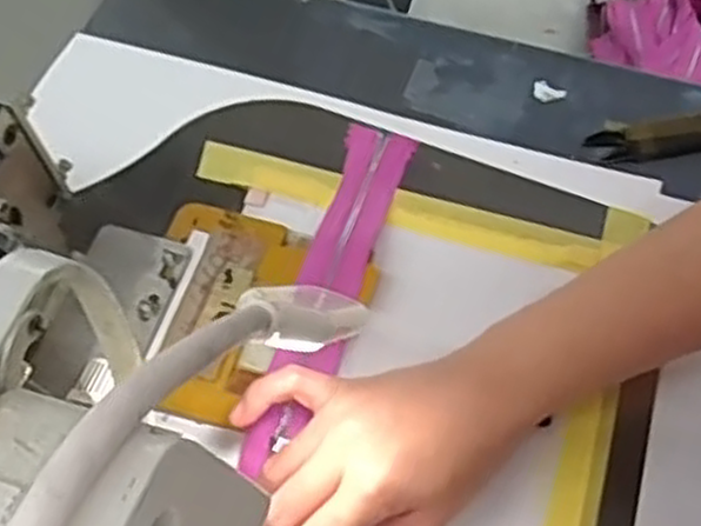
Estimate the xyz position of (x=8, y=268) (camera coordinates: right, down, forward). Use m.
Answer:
(-0.068, 0.001, 0.190)

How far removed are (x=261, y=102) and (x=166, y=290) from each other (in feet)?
0.44

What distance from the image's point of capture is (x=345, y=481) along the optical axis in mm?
366

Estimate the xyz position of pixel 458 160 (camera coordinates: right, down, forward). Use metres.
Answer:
(0.063, -0.059, 0.511)

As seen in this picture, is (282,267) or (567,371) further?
(282,267)

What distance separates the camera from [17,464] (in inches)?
6.84

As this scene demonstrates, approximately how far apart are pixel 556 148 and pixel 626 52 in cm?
34.6

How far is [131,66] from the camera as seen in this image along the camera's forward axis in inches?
22.25

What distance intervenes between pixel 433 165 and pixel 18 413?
14.03 inches

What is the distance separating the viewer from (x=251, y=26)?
56.8 centimetres

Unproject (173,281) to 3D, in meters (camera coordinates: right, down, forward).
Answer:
(-0.090, 0.010, 0.472)

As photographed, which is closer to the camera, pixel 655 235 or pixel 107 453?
pixel 107 453

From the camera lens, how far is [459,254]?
0.48 m

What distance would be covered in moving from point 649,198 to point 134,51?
32.3 centimetres

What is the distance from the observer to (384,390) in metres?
0.40

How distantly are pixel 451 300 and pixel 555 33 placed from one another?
21.08 inches

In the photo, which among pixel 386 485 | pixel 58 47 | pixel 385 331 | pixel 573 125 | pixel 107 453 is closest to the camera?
pixel 107 453

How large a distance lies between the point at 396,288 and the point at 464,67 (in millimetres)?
156

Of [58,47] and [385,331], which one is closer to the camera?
[385,331]

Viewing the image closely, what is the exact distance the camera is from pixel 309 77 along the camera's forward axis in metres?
0.55

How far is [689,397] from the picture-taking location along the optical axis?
0.43 metres

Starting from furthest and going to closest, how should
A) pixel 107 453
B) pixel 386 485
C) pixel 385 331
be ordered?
pixel 385 331 > pixel 386 485 > pixel 107 453

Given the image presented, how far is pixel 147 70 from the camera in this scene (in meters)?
0.56
